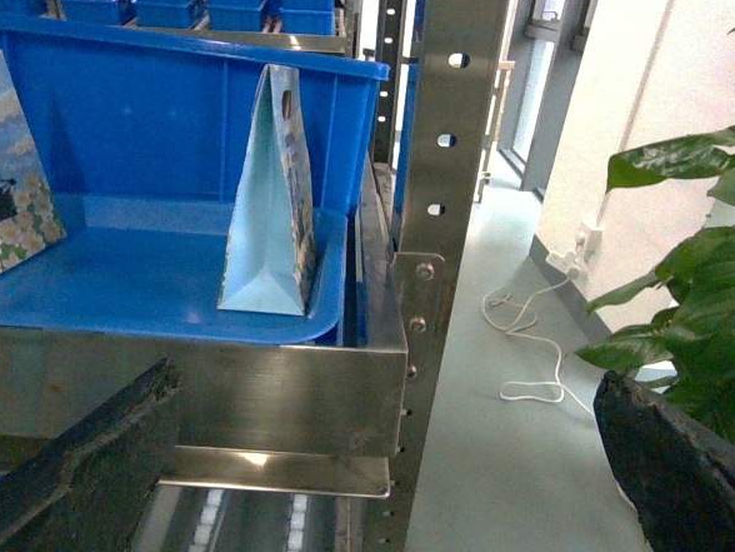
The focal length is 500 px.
the shallow blue plastic tray seen at (139,117) sideways correction: 0.206 m to the left
the gift bag seen at (269,264) lateral side: Left
